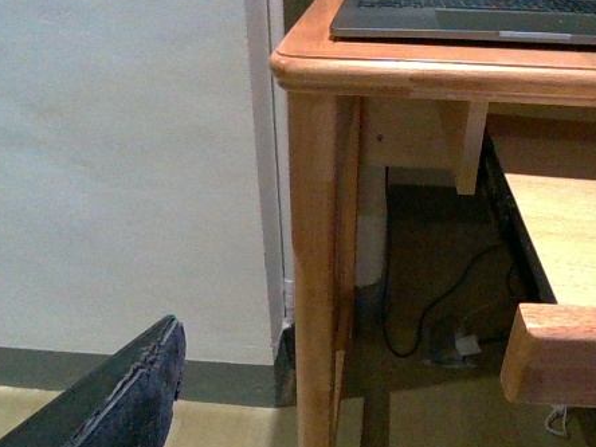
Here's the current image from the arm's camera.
Query: The desk leg at (324, 122): left or right of the hand? Reply in plain English.
Result: Easy: left.
Query: In gripper-forward terms, how far away is the desk leg at (324, 122) from the tips? Reply in plain English.
Result: That'd be 30.1 centimetres.
